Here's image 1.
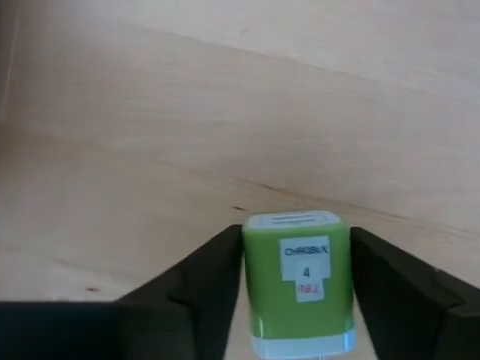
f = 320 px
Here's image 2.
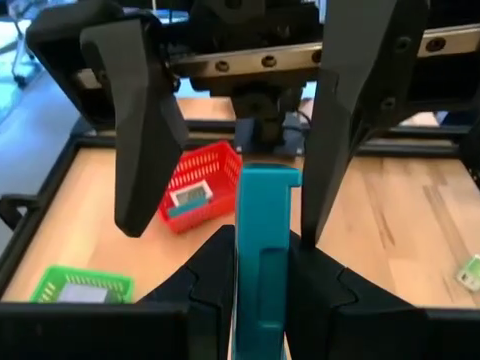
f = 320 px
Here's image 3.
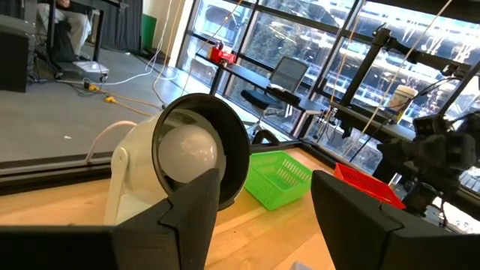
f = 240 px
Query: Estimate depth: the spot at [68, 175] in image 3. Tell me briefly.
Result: 31.5cm or so.
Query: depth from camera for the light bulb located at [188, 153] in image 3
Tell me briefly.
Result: The light bulb located at [188, 153] in image 3 sits about 22.8cm away.
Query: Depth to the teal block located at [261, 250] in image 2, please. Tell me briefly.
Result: Close to 8.4cm.
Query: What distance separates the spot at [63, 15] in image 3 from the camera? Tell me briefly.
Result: 279.0cm.
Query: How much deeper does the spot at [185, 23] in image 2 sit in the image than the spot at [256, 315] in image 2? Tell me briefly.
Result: 4.8cm behind.
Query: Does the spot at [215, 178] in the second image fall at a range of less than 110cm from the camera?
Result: yes
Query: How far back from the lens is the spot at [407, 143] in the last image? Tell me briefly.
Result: That's 48.2cm.
